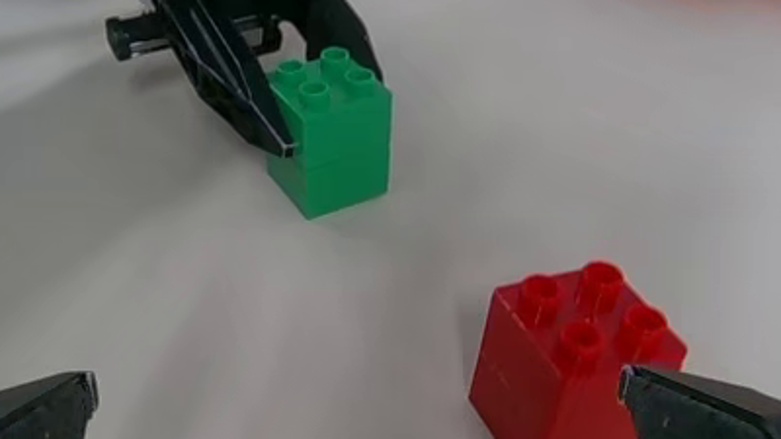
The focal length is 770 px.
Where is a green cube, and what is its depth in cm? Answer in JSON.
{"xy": [334, 104], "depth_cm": 24.0}
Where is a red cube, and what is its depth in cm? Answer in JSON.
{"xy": [561, 338], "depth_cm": 15.8}
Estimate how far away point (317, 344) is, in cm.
21.8
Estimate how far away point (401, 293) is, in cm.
23.4
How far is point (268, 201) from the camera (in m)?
0.27
